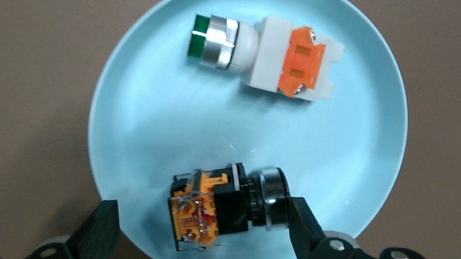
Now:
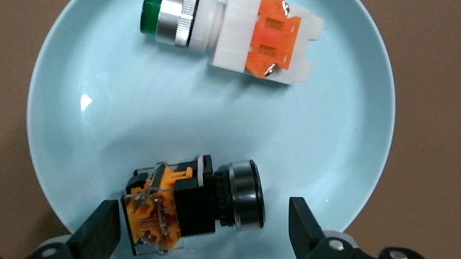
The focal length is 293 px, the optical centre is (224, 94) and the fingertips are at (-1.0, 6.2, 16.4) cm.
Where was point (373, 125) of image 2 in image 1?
[387, 138]
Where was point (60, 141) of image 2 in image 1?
[113, 149]
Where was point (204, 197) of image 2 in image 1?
[240, 200]
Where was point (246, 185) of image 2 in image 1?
[276, 190]
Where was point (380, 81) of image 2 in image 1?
[394, 98]
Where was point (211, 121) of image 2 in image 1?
[242, 133]
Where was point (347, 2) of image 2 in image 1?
[364, 29]
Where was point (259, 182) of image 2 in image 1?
[287, 187]
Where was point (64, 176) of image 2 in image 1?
[115, 180]
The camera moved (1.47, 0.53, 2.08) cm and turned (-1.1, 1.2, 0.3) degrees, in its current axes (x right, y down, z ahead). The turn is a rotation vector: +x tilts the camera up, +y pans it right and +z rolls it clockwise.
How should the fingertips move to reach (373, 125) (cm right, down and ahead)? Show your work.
Match in image 1: (387, 138)
Lens distortion: small
Corrected for the turn = (387, 138) rotated by (1.1, -1.2, -0.3) degrees = (379, 131)
Parallax in x = 379 − 373 = 6 px, too small to triangulate
Estimated depth ≈ 16.6 cm
Right of the camera = (x − centre x) × depth ÷ focal length = (373 − 224) × 16.6 ÷ 293 = 8.4 cm
Down from the camera = (y − centre y) × depth ÷ focal length = (125 − 94) × 16.6 ÷ 293 = 1.8 cm
Offset = (right, down, depth) − fingertips = (8.4, 1.8, 16.6) − (-1.0, 6.2, 16.4) = (9.4, -4.4, 0.2) cm
Would the fingertips close on that exact spot? no
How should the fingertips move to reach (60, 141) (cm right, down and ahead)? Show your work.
Match in image 1: (113, 149)
Lens distortion: small
Corrected for the turn = (113, 149) rotated by (1.1, -1.2, -0.3) degrees = (107, 144)
Parallax in x = 107 − 60 = 47 px
Pixels from centre = 107 − 224 = -117 px
Depth = (focal length × move right − pixels from centre × move ahead) ÷ parallax = (293 × 1.47 − (-117) × 2.08) ÷ 47 = (430.71 − (-243.36)) ÷ 47 = 674.07 ÷ 47 = 14.3 cm
Right of the camera = (x − centre x) × depth ÷ focal length = (60 − 224) × 14.3 ÷ 293 = -8.0 cm
Down from the camera = (y − centre y) × depth ÷ focal length = (141 − 94) × 14.3 ÷ 293 = 2.3 cm
Offset = (right, down, depth) − fingertips = (-8.0, 2.3, 14.3) − (-1.0, 6.2, 16.4) = (-7.0, -3.9, -2.1) cm
Would the fingertips close on that exact spot? no
